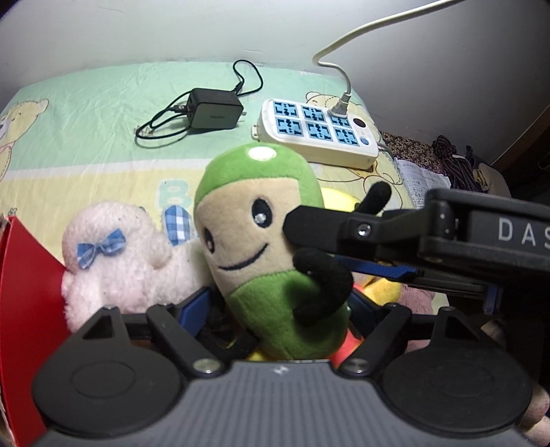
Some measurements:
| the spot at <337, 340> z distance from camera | 119 mm |
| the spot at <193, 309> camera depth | 112 mm |
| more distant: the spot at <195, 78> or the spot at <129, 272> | The spot at <195, 78> |
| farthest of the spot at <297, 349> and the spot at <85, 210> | The spot at <85, 210> |
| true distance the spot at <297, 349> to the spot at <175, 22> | 511 mm |
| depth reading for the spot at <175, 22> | 315 mm |
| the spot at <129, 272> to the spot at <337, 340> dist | 118 mm |
